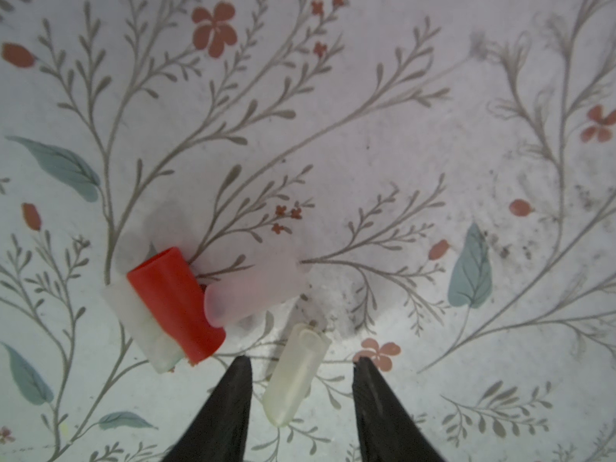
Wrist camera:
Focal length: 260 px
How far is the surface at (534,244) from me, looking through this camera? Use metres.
roughly 0.097 m
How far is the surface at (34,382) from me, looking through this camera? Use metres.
roughly 0.116 m
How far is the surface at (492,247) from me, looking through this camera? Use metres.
roughly 0.097 m
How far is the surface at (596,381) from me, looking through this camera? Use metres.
roughly 0.115 m
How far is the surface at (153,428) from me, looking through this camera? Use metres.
roughly 0.123 m
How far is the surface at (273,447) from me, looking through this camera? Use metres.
roughly 0.127 m
